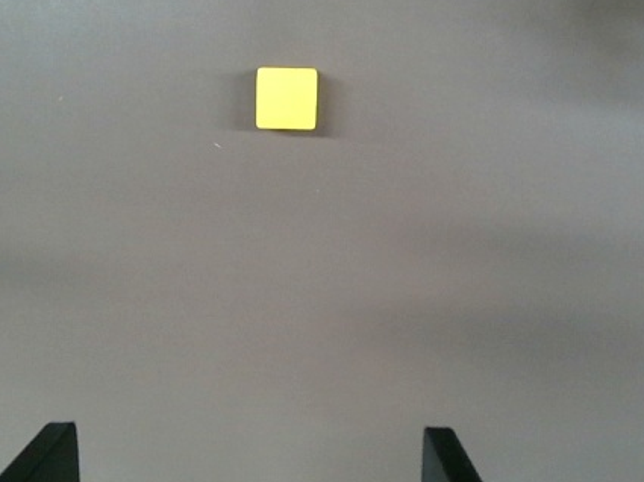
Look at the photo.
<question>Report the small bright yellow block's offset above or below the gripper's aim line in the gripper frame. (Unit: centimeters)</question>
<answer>up: 13.8 centimeters</answer>
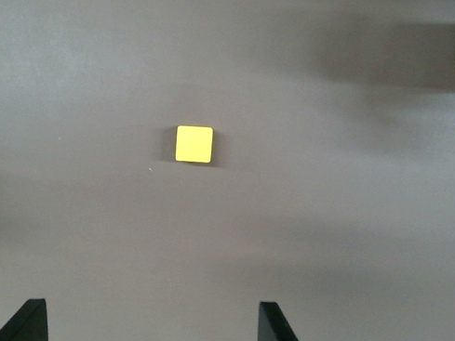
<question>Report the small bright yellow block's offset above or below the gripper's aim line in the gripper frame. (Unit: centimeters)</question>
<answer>up: 7.4 centimeters</answer>
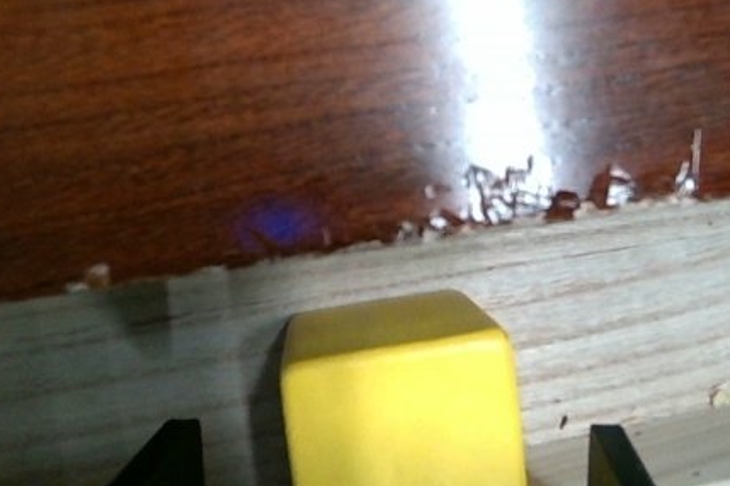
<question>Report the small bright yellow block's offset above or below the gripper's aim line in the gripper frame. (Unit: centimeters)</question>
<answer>up: 1.9 centimeters</answer>
